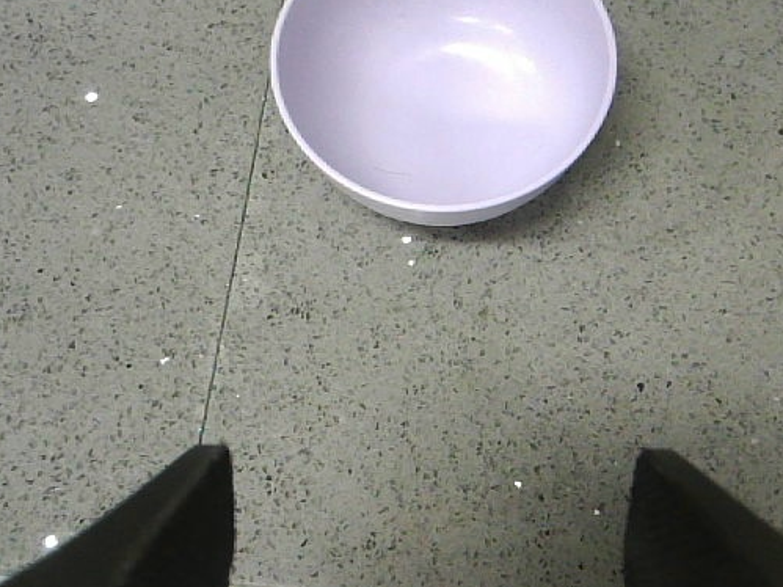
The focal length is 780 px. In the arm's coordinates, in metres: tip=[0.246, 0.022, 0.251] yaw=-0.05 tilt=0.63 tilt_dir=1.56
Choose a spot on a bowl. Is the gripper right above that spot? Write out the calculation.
Bowl: pixel (443, 83)
Going straight down, the gripper lands at: (440, 514)
Error right in the picture ≈ 0.000 m
Error up in the picture ≈ 0.187 m
Picture right, in the arm's axes = (cos(yaw), sin(yaw)) = (cos(-0.05), sin(-0.05)) = (0.999, -0.050)
Picture up, in the arm's axes = (-sin(yaw), cos(yaw)) = (0.050, 0.999)
Move = error right · picture right + error up · picture up = 0.000 · (0.999, -0.050) + 0.187 · (0.050, 0.999) = (0.009, 0.187) m
Target = tip + move = (0.246, 0.022) + (0.009, 0.187) = (0.255, 0.209) m
Distance to move = √(0.009² + 0.187²) = 0.187 m
Lined up (within 0.02 m)? 0.187 ≥ 0.02, so no
